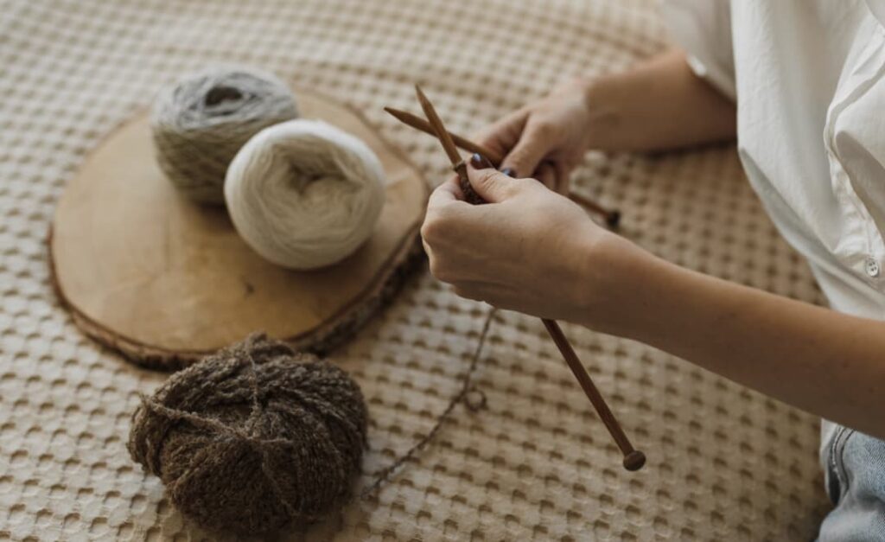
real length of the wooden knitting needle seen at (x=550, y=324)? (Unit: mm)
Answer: 227 millimeters
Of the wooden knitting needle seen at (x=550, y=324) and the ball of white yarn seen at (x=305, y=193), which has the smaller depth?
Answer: The wooden knitting needle
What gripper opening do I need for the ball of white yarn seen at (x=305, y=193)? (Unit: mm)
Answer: 95 millimeters
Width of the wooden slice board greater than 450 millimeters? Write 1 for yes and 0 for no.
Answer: 0
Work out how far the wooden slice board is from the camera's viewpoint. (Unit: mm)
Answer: 834 millimeters
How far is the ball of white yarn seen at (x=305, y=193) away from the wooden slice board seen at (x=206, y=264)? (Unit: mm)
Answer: 77 millimeters
